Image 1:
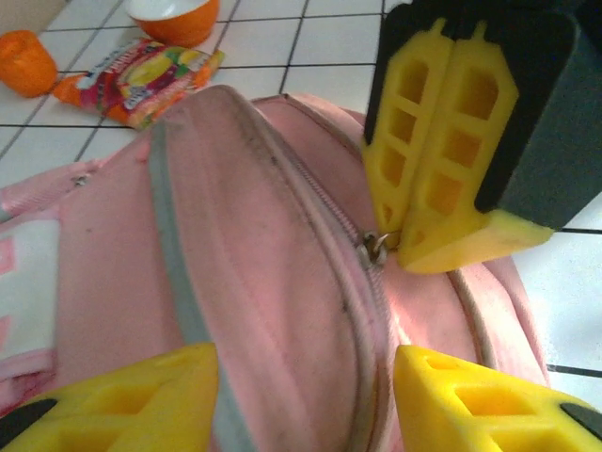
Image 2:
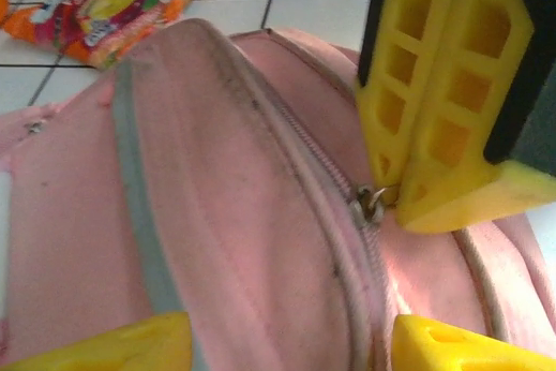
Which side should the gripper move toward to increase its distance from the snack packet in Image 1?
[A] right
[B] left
A

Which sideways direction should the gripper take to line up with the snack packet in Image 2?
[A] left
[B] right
A

